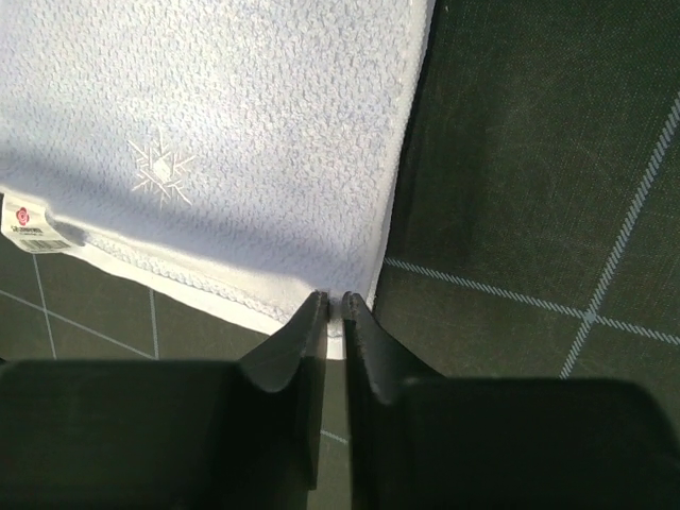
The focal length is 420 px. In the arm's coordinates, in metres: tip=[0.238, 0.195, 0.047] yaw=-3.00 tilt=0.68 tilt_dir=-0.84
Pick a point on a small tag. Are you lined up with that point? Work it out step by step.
Small tag: pixel (24, 225)
Going straight down, the gripper lands at: (360, 280)
Error right in the image ≈ -0.179 m
Error up in the image ≈ 0.010 m
Image right, in the arm's axes = (cos(yaw), sin(yaw)) = (cos(-3.00), sin(-3.00)) = (-0.990, -0.141)
Image up, in the arm's axes = (-sin(yaw), cos(yaw)) = (0.141, -0.990)
Move = error right × image right + error up × image up = -0.179 × (-0.990, -0.141) + 0.010 × (0.141, -0.990) = (0.179, 0.015) m
Target = tip + move = (0.238, 0.195) + (0.179, 0.015) = (0.417, 0.210) m
Distance to move = √(0.179² + 0.015²) = 0.180 m
Lined up (within 0.02 m)? 0.180 ≥ 0.02, so no
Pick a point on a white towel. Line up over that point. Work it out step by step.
White towel: pixel (214, 138)
Going straight down, the gripper lands at: (360, 280)
Error right in the image ≈ -0.068 m
Error up in the image ≈ 0.055 m
Image right, in the arm's axes = (cos(yaw), sin(yaw)) = (cos(-3.00), sin(-3.00)) = (-0.990, -0.141)
Image up, in the arm's axes = (-sin(yaw), cos(yaw)) = (0.141, -0.990)
Move = error right × image right + error up × image up = -0.068 × (-0.990, -0.141) + 0.055 × (0.141, -0.990) = (0.075, -0.045) m
Target = tip + move = (0.238, 0.195) + (0.075, -0.045) = (0.313, 0.150) m
Distance to move = √(0.075² + (-0.045)²) = 0.087 m
Lined up before moving (within 0.02 m)? 0.087 ≥ 0.02, so no
